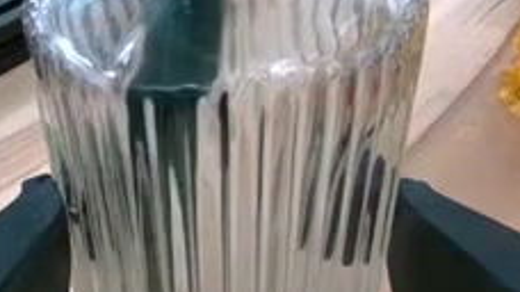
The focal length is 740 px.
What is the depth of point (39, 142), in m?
0.245
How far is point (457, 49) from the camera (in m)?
0.272
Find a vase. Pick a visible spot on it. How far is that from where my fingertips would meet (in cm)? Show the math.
Where the fingertips would meet: at (232, 212), depth: about 11.0 cm
Vase: at (226, 19), depth: about 7.9 cm
Ahead = object depth - fingertip depth = 7.9 - 11.0 = -3.1 cm
Right of the fingertips: about -0.3 cm
Down from the fingertips: about -2.6 cm
Straight-line distance = sqrt(ahead^2 + right^2 + down^2) = sqrt((-3.1)^2 + (-0.3)^2 + (-2.6)^2) = 4.1 cm
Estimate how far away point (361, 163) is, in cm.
8.9
